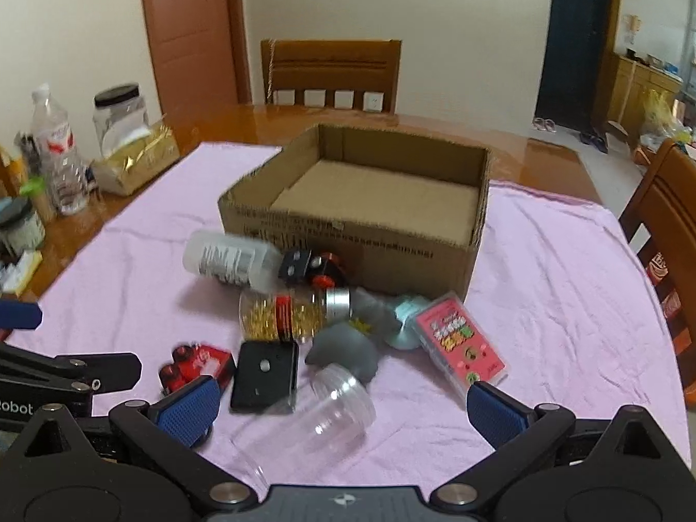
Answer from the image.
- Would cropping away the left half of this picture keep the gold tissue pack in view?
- no
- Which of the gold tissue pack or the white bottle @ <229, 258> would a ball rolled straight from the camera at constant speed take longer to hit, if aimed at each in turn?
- the gold tissue pack
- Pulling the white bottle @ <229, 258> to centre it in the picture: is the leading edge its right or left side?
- right
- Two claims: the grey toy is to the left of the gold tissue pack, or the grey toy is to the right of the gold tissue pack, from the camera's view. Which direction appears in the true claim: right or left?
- right
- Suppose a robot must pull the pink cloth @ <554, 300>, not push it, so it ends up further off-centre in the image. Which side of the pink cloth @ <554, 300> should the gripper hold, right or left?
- right
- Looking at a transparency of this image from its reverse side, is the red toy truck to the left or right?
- right
